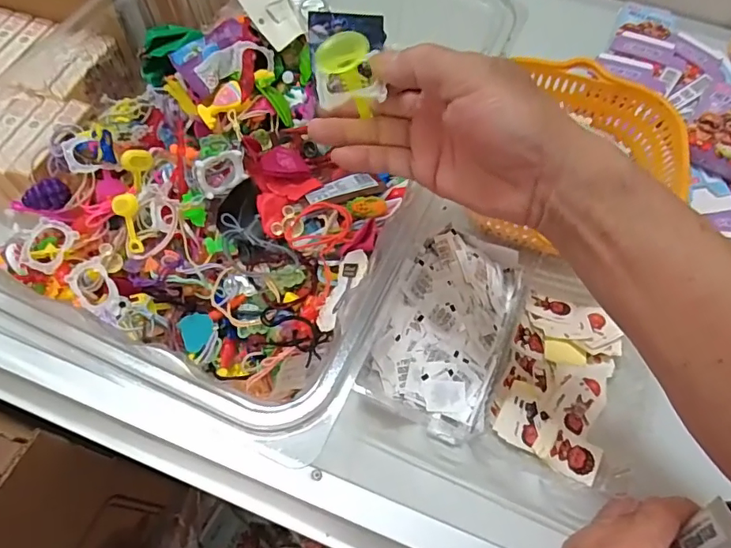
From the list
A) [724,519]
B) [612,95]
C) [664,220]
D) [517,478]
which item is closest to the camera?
[664,220]

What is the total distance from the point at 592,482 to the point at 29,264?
470 mm

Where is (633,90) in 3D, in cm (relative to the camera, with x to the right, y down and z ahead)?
(25.9, -17.8, 49.3)

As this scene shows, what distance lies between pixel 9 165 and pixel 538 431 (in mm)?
485

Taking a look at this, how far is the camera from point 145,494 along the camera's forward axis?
24.63 inches

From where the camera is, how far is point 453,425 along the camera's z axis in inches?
15.71

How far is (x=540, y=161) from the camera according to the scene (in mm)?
254

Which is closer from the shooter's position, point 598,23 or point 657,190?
point 657,190

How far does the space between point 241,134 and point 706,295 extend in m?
0.370

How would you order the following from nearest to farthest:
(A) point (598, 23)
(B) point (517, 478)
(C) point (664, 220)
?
(C) point (664, 220)
(B) point (517, 478)
(A) point (598, 23)

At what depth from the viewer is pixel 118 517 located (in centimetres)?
60.5

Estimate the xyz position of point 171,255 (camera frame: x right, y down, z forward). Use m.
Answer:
(-0.157, -0.015, 0.411)

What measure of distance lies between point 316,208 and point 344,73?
0.144 meters

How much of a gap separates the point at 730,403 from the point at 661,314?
0.048 meters

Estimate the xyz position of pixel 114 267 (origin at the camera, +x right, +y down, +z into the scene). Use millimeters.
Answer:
(-207, -5, 420)

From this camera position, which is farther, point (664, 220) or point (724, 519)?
point (724, 519)

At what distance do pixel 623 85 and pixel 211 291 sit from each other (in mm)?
432

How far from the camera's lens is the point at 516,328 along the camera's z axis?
1.445ft

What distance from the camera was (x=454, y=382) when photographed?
407 millimetres

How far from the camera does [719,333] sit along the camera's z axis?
0.231 meters

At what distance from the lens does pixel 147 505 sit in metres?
0.635

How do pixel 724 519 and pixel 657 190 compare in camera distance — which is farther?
pixel 724 519

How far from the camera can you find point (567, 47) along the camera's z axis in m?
0.660
